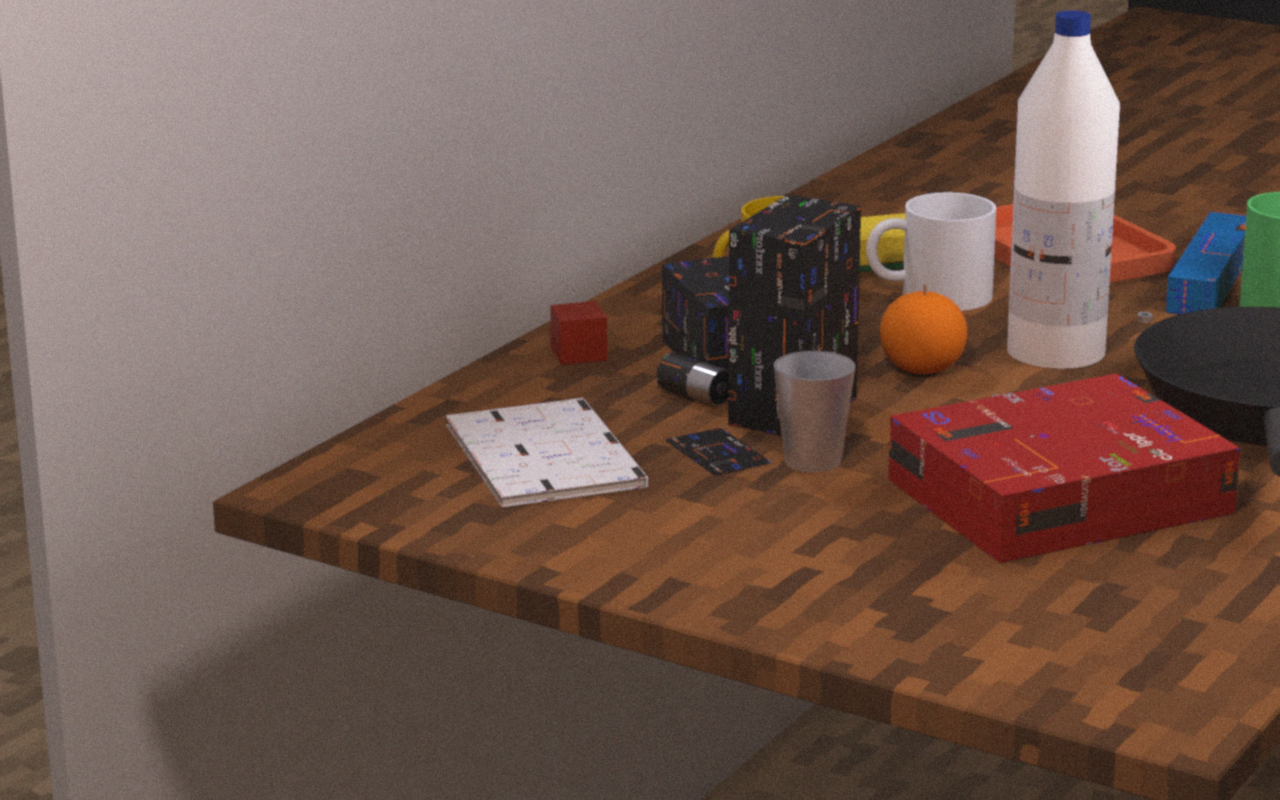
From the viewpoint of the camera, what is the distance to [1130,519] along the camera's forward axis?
2.202m

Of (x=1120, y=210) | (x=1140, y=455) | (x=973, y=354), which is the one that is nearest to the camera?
(x=1140, y=455)

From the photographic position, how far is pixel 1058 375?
2.521 metres

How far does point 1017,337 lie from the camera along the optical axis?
255.0 cm

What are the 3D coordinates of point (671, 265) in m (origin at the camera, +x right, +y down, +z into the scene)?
(0.028, -0.122, 2.573)

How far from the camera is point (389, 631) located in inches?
112.70

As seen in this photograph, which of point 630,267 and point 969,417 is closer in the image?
point 969,417

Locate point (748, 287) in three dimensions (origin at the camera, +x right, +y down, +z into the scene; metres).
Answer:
(0.090, -0.093, 2.364)

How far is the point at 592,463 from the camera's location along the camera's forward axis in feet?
7.626

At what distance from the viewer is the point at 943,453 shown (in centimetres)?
221.8

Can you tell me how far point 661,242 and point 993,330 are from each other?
63.1 cm

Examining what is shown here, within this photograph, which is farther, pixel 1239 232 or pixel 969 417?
pixel 1239 232

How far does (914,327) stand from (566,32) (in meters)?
0.622

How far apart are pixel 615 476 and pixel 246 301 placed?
45.1 centimetres

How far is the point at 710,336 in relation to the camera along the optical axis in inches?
97.68

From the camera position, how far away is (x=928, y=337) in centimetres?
248.5

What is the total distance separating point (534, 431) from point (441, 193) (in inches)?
18.65
